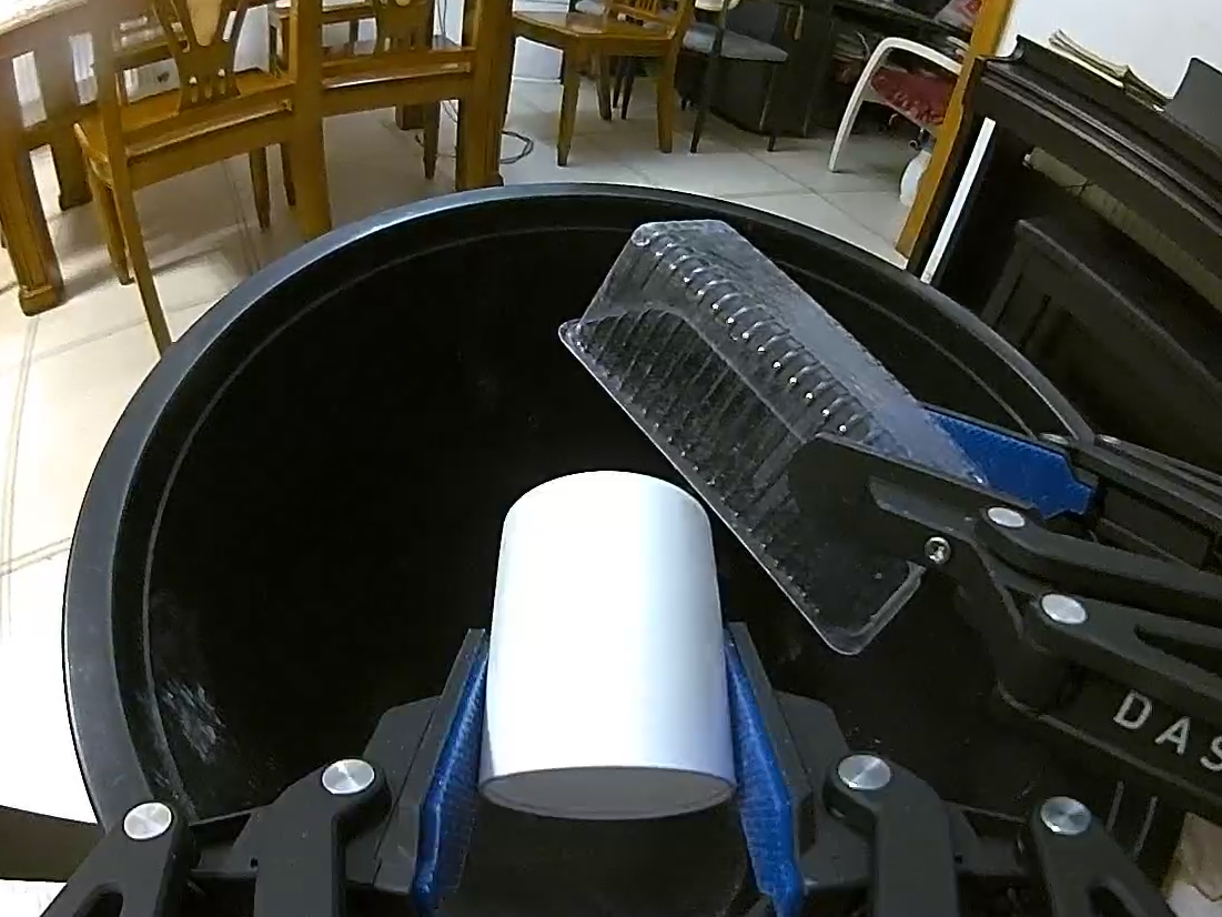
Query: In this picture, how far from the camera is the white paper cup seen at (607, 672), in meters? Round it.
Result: 0.09 m.
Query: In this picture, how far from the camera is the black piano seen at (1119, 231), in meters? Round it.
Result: 1.18 m.
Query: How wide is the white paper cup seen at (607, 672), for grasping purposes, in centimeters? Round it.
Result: 4 cm.
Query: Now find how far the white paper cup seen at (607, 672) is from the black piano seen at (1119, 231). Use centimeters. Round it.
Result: 172 cm.
